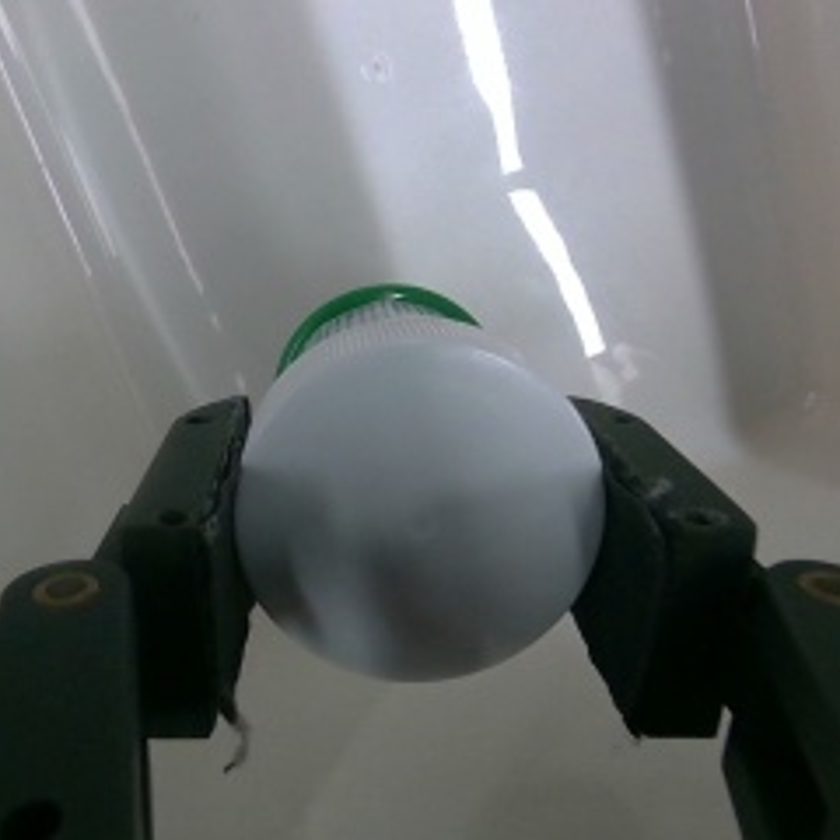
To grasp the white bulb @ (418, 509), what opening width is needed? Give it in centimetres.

4.1

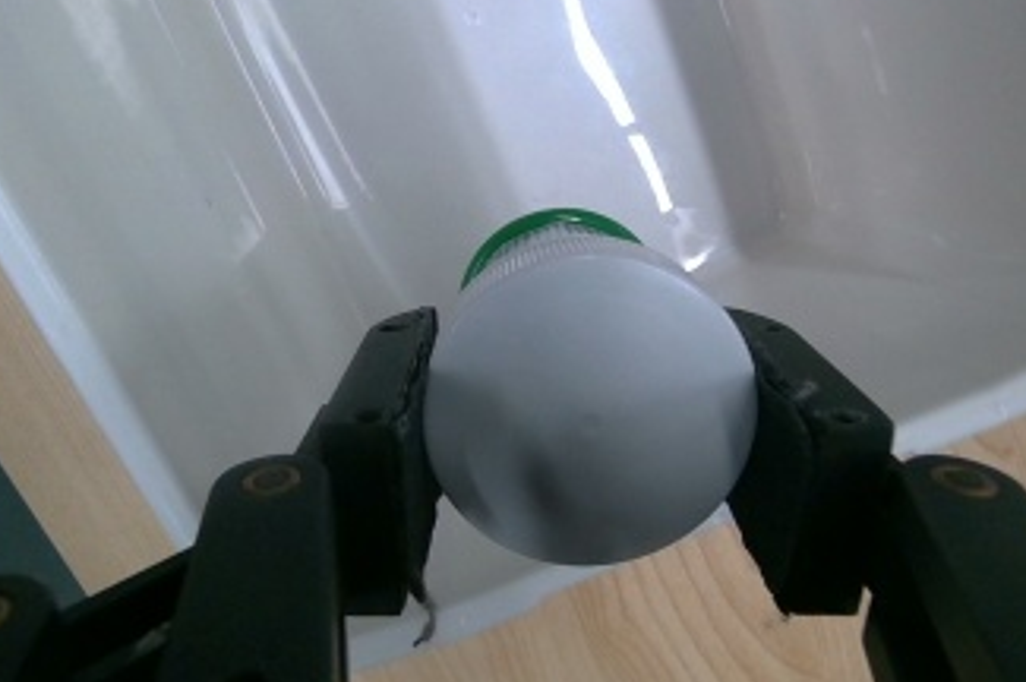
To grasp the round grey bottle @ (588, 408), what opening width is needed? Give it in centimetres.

4.0

